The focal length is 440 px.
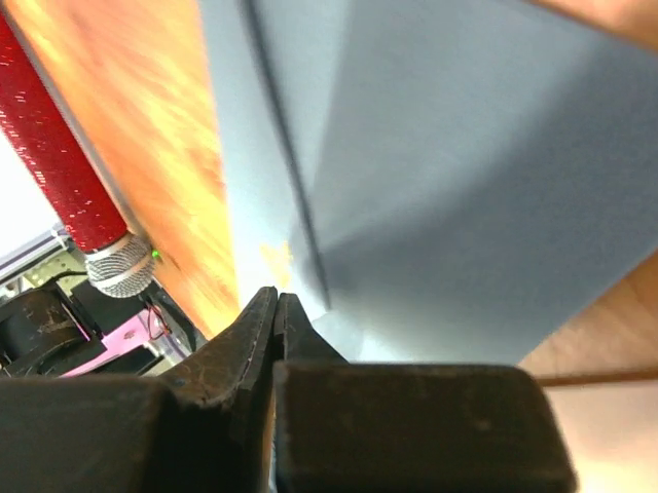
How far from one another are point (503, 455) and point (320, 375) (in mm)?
14

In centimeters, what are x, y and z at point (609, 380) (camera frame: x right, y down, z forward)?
(5.4, 2.6, 8.9)

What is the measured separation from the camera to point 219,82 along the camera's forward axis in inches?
4.97

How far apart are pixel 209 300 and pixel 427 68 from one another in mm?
259

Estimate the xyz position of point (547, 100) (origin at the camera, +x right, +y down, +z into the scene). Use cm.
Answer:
(3.1, -2.1, 6.5)

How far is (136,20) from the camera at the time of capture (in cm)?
14.1

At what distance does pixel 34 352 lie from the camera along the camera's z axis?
1.245ft

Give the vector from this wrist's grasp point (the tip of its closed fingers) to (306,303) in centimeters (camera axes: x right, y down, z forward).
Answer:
(0.8, 0.6, 2.7)

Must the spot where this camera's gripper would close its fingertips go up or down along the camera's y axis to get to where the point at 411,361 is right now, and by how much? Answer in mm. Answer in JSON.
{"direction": "down", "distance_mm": 19}

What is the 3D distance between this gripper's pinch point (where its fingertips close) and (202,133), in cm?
6.5

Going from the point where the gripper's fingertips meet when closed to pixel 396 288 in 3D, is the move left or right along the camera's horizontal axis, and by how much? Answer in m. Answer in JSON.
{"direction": "right", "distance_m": 0.036}

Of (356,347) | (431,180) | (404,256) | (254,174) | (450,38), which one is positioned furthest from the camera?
(356,347)

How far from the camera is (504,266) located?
0.297ft

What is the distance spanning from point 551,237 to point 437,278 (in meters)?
0.033

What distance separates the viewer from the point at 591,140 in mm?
64

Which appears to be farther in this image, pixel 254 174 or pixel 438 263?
pixel 254 174

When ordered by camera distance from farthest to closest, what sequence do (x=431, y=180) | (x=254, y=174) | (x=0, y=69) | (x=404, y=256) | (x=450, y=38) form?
(x=0, y=69)
(x=254, y=174)
(x=404, y=256)
(x=431, y=180)
(x=450, y=38)

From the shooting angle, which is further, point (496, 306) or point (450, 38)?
point (496, 306)

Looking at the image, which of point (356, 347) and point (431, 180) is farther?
point (356, 347)

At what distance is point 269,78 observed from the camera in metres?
0.109

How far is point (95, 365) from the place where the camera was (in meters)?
0.420

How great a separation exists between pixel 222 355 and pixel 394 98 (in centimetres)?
6.1

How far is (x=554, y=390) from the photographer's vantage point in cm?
10.0

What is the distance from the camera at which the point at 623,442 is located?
0.310 ft

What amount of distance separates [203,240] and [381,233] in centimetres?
14.3

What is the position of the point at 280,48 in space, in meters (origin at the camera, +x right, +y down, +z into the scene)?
(-0.011, -0.045, 0.099)

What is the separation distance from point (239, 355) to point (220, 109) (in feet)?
0.267
